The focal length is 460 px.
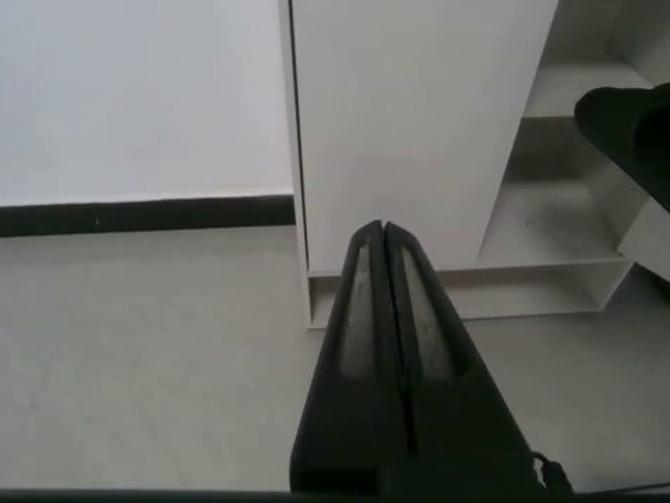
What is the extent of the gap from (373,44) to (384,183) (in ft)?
0.497

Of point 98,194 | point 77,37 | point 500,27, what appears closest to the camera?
point 500,27

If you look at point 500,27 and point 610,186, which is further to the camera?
point 610,186

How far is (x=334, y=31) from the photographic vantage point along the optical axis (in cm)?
38.6

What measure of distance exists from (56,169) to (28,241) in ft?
0.511

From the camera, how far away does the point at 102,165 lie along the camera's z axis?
0.734 m

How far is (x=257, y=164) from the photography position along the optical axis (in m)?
0.754

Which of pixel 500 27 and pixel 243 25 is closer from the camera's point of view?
pixel 500 27

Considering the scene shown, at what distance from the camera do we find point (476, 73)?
42.3 centimetres

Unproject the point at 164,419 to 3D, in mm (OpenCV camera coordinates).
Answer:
(-225, 221, 601)

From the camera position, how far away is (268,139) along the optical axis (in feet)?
2.381

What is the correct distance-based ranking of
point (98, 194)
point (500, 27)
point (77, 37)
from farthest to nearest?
1. point (98, 194)
2. point (77, 37)
3. point (500, 27)

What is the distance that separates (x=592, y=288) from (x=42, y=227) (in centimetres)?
92.3

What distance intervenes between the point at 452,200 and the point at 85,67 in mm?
526

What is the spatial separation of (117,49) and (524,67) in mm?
518

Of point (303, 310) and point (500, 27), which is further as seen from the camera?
point (303, 310)

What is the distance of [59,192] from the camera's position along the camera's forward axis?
76.0 cm

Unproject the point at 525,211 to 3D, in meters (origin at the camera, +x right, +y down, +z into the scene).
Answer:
(0.283, -0.060, 0.676)

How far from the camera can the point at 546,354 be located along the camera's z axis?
2.222ft

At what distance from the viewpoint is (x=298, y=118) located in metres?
0.438

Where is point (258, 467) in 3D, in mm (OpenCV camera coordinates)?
(-94, 267, 564)

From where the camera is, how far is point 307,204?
1.680ft

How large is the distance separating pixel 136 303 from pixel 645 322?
809 mm
